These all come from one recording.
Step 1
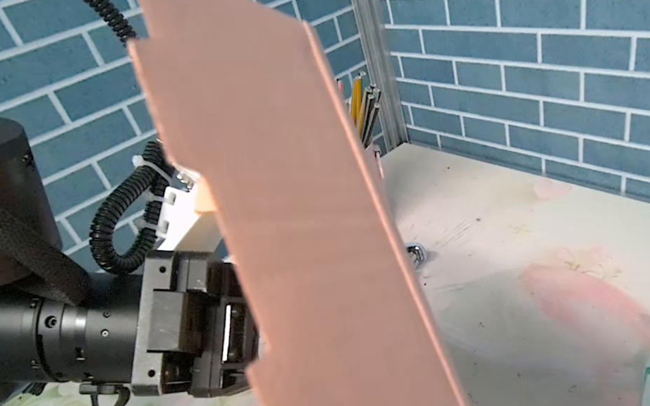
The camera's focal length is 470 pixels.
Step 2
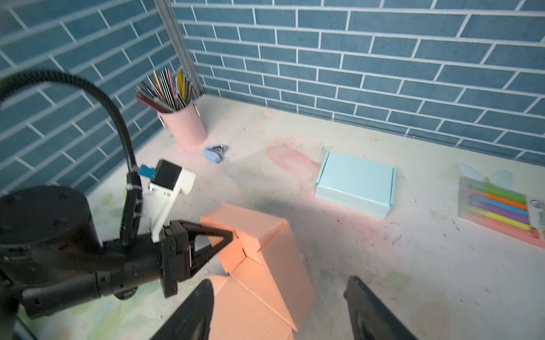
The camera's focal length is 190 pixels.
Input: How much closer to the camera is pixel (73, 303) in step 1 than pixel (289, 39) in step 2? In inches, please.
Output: 10.3 in
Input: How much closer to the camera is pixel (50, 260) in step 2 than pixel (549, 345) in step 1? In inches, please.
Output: 10.2 in
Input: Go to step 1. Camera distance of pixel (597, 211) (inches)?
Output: around 21.6 in
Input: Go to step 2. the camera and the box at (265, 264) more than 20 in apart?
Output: no
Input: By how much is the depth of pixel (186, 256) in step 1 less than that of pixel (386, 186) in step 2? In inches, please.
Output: 5.7 in
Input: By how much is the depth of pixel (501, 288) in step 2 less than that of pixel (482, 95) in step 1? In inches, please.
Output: 16.4 in
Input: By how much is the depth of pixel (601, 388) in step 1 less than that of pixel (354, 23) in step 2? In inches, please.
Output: 3.5 in
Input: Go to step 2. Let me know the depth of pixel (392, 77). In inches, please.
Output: around 19.1 in
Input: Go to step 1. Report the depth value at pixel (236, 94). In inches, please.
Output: around 3.3 in
